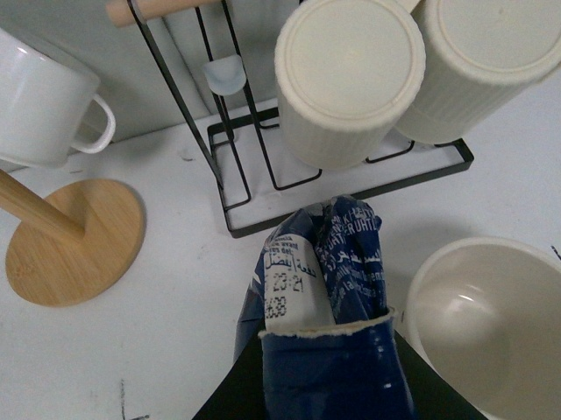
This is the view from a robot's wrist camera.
1. By how much does the camera's distance to the small white mug located at (44,97) exceed its distance to the surface at (266,309)?
Around 0.141 m
2. By how much does the camera's distance to the surface at (549,143) exceed its distance to the surface at (465,59)?
Around 0.144 m
3. By how much does the camera's distance to the surface at (139,237) exceed its distance to the surface at (209,40)?
Around 0.046 m
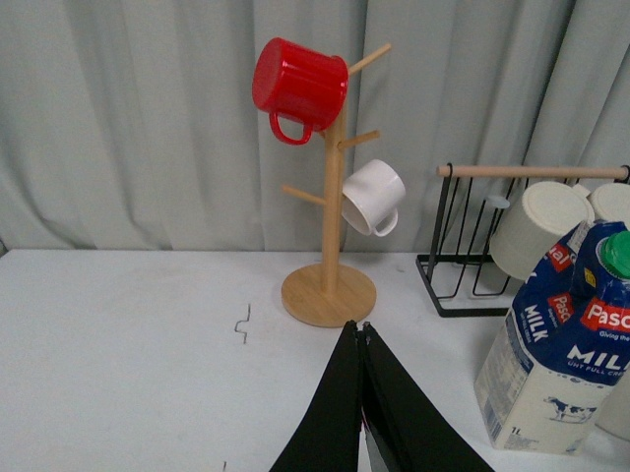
4. By how much does the camera's distance to the surface at (401,352) exceed its distance to the milk located at (560,365)?
Around 0.172 m
5. By how much does the camera's distance to the surface at (603,161) exceed its distance to the surface at (60,390)?
Around 0.132 m
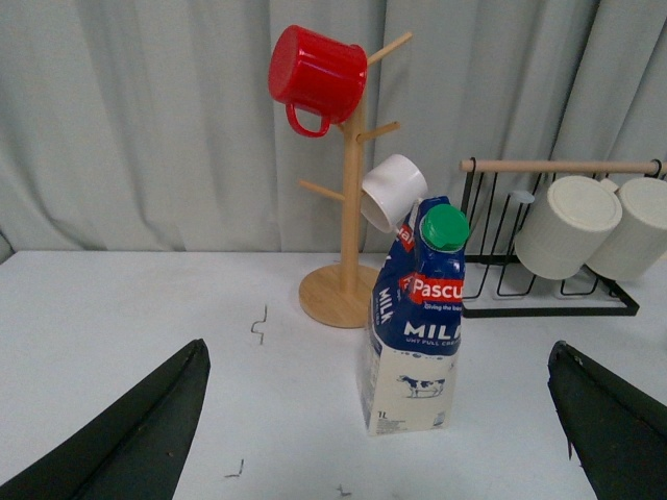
6. By how much does the camera's distance to the surface at (493,283) exceed its distance to the surface at (336,476)?
Around 0.236 m
7. By how much does the camera's distance to the surface at (271,383) exceed its distance to the surface at (76,457)?
Around 0.354 m
